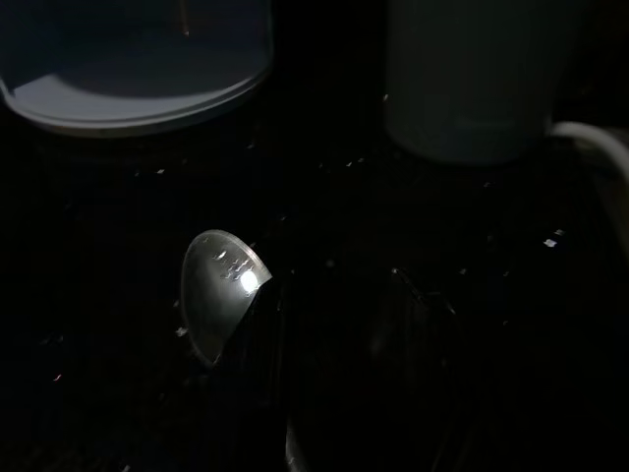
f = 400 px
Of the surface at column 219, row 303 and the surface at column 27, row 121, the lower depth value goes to the surface at column 219, row 303.
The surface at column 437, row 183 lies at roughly 257 mm from the camera.
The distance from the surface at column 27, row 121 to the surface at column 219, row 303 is 280 mm.
